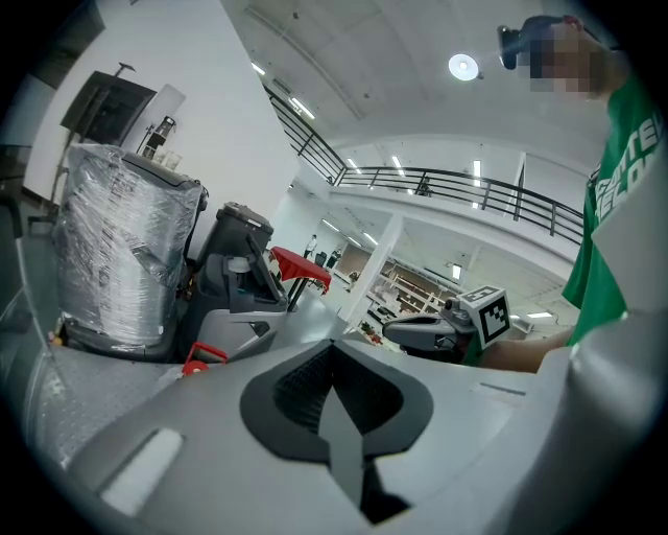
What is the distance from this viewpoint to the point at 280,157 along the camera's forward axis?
75.99 inches

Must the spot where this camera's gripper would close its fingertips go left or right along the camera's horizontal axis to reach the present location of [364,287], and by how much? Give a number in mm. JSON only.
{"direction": "right", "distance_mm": 612}

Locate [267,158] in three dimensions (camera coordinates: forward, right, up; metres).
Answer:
(1.829, -0.881, 1.472)

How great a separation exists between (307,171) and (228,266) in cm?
379.9

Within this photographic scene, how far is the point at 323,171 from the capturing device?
454.2cm

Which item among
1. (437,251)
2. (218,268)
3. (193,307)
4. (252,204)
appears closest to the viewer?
(193,307)

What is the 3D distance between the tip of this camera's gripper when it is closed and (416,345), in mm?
158

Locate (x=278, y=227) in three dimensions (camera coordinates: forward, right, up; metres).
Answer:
(5.173, -1.852, 1.326)

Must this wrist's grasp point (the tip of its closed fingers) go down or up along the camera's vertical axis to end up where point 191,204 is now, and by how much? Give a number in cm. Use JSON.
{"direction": "up", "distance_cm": 34.0}

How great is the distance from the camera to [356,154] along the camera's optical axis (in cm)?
662.4

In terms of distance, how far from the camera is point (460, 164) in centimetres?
378.6

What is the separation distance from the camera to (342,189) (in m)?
4.016

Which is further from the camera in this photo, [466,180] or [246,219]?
[466,180]

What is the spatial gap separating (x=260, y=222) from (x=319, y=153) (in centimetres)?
404.5

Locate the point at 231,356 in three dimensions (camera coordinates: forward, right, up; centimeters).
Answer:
(82.1, -64.0, -57.7)

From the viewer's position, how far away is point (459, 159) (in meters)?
3.645

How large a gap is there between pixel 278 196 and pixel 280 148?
0.698 m

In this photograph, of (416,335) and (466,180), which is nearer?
(416,335)

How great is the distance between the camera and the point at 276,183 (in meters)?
2.069

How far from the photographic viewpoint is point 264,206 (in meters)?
2.104

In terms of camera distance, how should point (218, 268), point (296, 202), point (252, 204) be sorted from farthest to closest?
point (296, 202), point (252, 204), point (218, 268)

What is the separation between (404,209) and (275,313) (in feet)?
9.608

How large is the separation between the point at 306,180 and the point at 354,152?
4543mm

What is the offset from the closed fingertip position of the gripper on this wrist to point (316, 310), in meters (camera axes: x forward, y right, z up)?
(2.813, -0.302, -0.800)

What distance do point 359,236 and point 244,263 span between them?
5.831 m

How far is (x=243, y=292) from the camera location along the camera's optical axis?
2.509 feet

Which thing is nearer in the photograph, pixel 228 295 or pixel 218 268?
pixel 228 295
